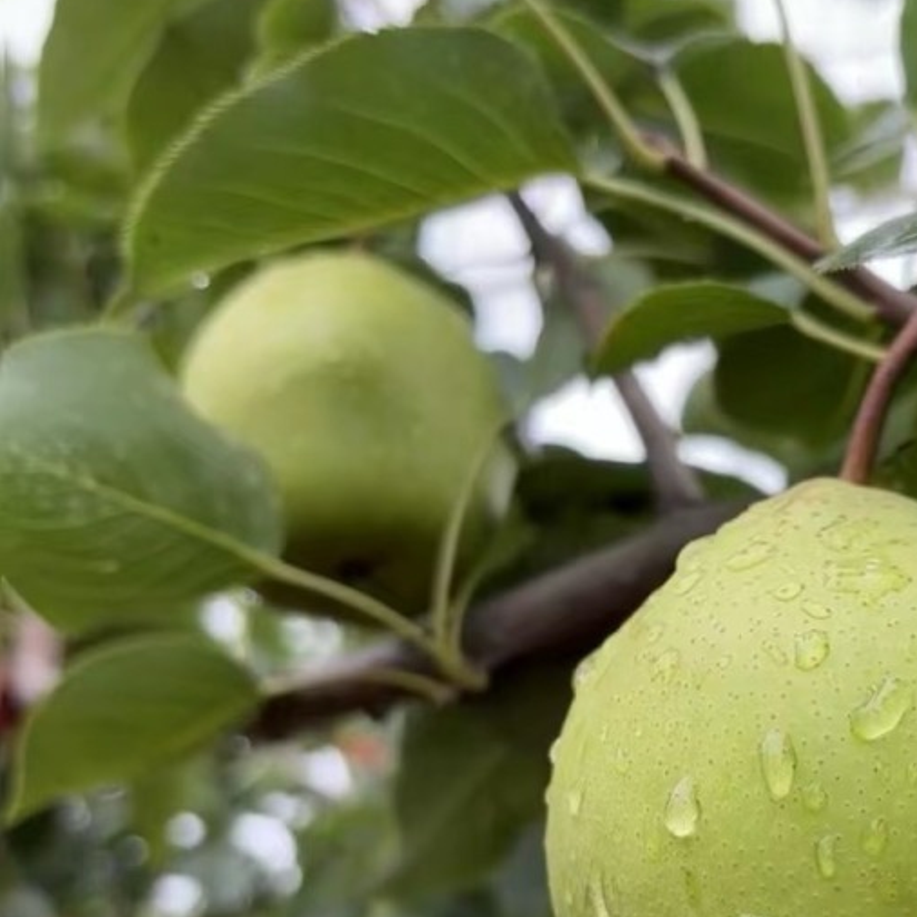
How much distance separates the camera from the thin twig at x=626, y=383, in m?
0.524 m.
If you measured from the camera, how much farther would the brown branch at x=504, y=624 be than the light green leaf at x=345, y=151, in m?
0.073 m.
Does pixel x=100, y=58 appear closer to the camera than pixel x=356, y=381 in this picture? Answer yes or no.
No.
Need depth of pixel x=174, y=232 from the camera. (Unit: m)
0.421 m.
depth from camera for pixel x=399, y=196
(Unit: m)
0.425 m.
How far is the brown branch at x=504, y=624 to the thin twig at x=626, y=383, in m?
0.064 m.
